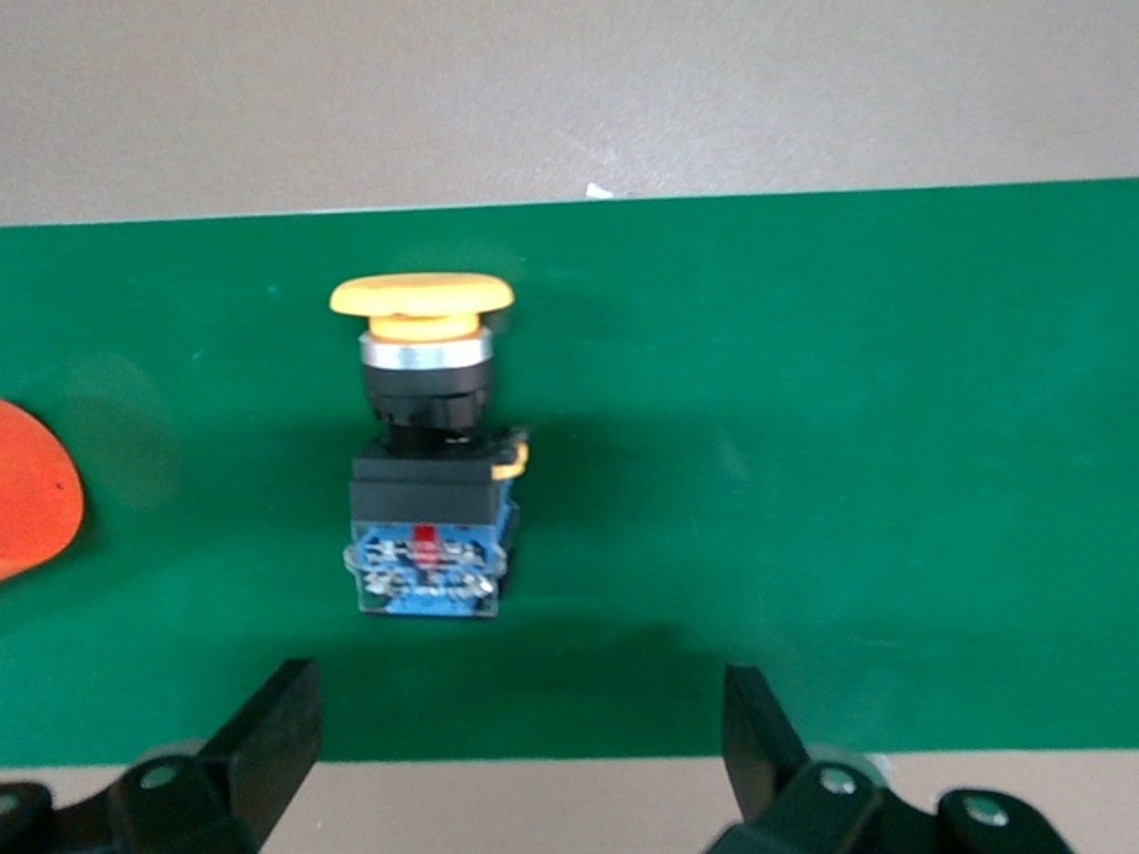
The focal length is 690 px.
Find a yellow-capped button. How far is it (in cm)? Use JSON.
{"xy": [410, 306], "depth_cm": 14.7}
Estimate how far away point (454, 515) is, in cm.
14.8
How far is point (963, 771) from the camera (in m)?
0.266
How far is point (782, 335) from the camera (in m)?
0.168
